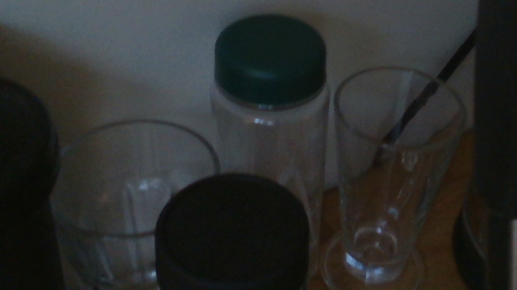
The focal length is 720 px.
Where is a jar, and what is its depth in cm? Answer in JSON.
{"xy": [233, 231], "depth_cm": 31.0}
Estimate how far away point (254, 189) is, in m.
0.33
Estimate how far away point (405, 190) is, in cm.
43.5
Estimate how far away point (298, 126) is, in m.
0.39
